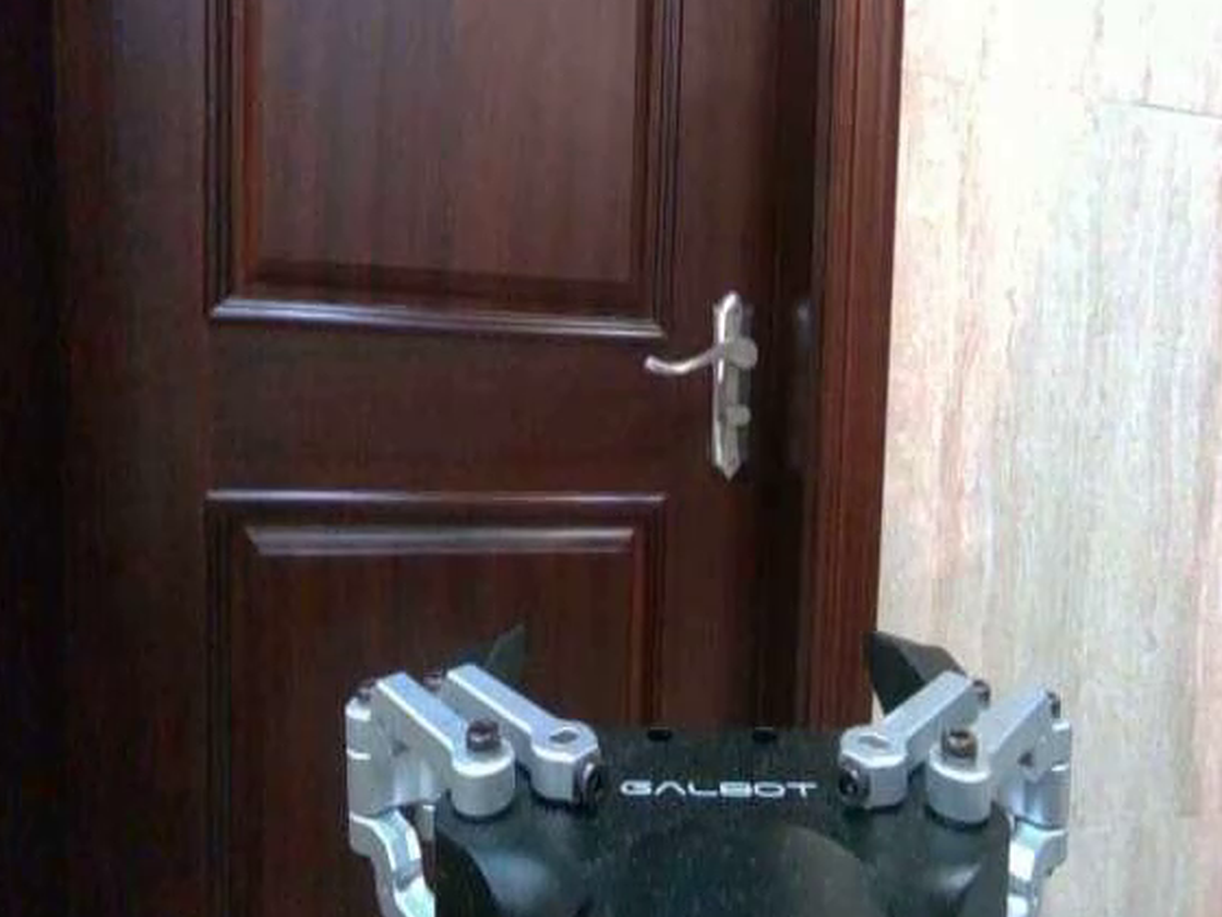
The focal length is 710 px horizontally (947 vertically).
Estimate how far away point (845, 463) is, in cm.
68.3
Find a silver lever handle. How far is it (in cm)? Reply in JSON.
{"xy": [723, 370], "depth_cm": 75.8}
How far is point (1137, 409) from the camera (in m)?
0.778
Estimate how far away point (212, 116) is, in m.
0.661
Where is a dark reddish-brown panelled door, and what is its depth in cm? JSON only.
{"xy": [441, 317], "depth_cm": 71.2}
